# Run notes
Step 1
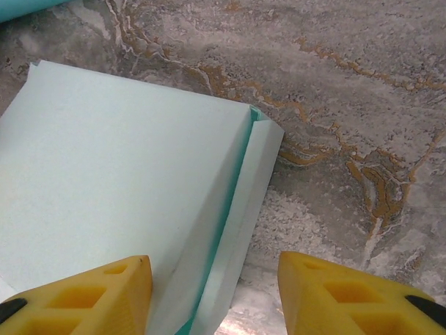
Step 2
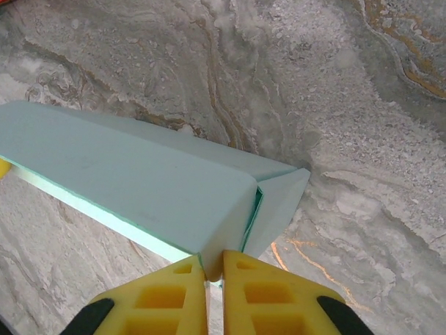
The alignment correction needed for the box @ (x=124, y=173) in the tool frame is 37mm to the left and 16mm up.
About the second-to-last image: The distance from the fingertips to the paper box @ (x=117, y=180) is 57mm.
